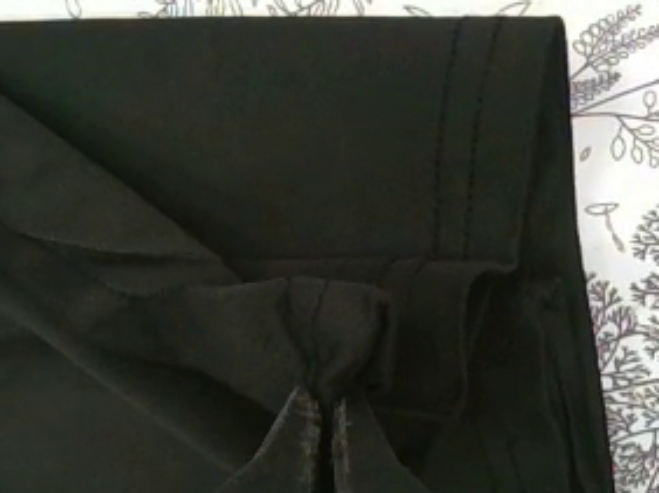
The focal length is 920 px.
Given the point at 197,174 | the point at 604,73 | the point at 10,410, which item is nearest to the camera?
the point at 604,73

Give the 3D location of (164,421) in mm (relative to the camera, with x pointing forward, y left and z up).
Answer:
(218, 39, -42)

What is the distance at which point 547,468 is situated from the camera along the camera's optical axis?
0.20m

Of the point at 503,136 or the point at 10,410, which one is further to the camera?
the point at 10,410

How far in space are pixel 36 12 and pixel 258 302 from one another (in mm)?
83

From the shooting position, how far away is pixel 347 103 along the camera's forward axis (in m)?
0.20

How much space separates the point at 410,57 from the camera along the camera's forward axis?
194mm

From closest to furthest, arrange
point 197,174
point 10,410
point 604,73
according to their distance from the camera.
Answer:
1. point 604,73
2. point 197,174
3. point 10,410

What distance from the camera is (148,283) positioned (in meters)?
0.21

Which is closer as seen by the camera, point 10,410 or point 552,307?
point 552,307

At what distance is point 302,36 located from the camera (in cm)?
19.8

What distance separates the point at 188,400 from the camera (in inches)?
8.54

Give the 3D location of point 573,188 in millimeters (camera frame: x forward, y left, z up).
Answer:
(191, -51, 12)

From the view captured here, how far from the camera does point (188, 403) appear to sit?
0.22 metres

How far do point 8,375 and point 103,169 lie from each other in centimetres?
5.9

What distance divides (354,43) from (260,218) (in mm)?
44

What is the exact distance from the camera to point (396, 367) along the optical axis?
0.21 m

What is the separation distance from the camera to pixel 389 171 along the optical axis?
0.20 m

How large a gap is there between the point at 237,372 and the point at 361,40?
78mm

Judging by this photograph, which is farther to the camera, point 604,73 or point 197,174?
point 197,174

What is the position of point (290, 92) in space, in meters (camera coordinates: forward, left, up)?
(0.201, 0.008, 0.033)

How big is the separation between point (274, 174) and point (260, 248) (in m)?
0.02

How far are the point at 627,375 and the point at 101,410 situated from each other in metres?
0.12
